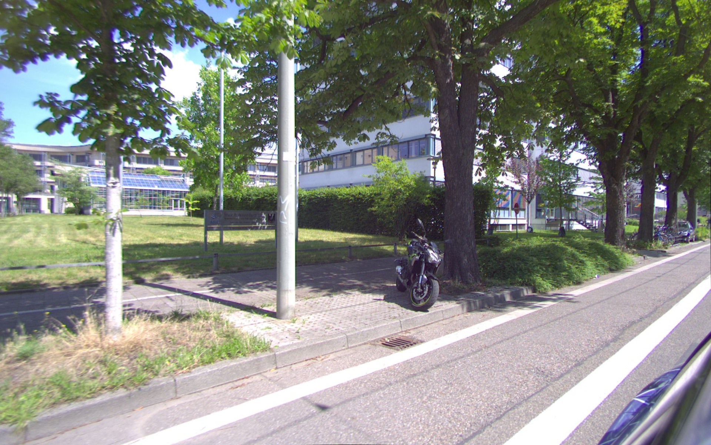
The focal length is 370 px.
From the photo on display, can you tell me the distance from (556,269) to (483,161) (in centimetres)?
337

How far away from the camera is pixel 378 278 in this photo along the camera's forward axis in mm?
8827

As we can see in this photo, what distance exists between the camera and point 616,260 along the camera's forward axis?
12.0 m

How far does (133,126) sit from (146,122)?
160 mm

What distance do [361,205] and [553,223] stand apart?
78.0 feet

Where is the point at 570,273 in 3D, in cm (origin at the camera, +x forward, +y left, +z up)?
(929, -556, -133)

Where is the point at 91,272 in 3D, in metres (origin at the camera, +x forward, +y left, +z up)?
(7.95, 5.60, -1.11)

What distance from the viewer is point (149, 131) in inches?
176

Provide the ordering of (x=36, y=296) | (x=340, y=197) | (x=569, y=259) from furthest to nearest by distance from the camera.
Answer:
(x=340, y=197) > (x=569, y=259) > (x=36, y=296)

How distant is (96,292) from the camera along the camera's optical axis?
6.85 meters

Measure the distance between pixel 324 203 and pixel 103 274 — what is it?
18827 millimetres

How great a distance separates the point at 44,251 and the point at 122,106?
1085cm

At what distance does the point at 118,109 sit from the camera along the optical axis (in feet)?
12.3

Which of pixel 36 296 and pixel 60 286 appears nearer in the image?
pixel 36 296

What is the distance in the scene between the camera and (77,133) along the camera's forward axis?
382cm

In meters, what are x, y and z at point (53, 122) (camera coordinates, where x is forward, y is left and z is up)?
(3.73, 3.02, 0.93)

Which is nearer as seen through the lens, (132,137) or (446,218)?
(132,137)

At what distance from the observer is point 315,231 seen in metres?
26.2

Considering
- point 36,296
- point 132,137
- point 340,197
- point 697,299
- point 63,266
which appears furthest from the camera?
point 340,197

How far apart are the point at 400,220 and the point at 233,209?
83.2ft

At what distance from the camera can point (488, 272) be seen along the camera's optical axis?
9071mm

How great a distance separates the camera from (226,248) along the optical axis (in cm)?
1376

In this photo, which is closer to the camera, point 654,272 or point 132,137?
point 132,137
